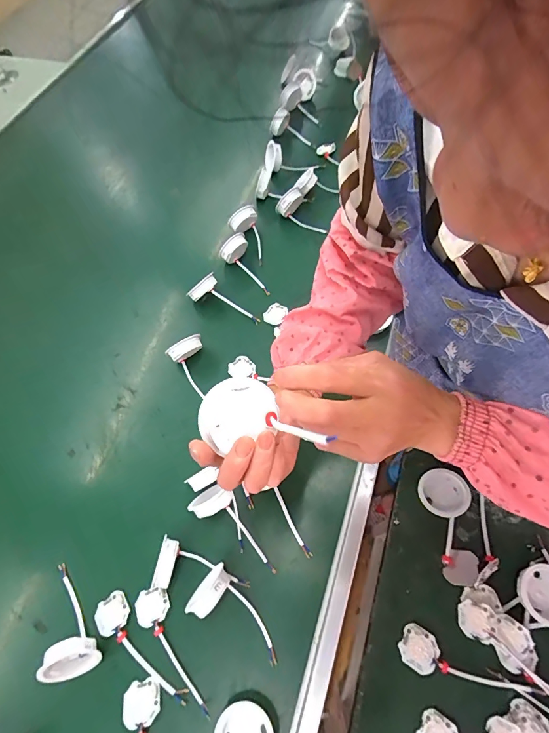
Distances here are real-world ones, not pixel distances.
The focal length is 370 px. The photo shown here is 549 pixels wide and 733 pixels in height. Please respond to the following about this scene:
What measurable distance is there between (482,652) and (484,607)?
0.055 m

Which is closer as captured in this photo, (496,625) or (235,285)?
(496,625)

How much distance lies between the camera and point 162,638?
20.09 inches

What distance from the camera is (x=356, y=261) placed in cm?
40.5

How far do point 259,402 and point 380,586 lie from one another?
0.409 m

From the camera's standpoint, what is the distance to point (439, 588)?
53.1 centimetres

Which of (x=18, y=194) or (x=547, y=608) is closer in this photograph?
(x=547, y=608)

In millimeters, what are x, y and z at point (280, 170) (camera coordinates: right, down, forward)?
(14, -489, 921)

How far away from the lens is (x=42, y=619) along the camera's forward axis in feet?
1.789

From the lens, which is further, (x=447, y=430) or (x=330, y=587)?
(x=330, y=587)

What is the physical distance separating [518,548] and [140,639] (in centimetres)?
55.9

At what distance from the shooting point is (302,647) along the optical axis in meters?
0.499

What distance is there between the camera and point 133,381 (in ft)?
2.355

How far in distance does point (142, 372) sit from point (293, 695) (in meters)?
0.554

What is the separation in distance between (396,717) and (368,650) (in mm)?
74

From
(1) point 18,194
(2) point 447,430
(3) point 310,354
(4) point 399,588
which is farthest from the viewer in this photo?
(1) point 18,194

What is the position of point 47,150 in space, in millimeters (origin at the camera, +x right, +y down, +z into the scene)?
(-806, -767, 1308)

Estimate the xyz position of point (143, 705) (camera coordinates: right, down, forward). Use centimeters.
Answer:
(-17.0, 44.1, 48.0)

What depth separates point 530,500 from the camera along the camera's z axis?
30.6 centimetres

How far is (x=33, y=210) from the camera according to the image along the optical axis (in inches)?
52.32

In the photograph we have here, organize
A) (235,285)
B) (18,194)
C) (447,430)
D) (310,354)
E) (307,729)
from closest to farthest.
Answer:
(447,430)
(310,354)
(307,729)
(235,285)
(18,194)

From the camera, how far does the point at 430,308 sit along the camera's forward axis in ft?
1.048

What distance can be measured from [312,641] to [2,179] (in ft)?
4.857
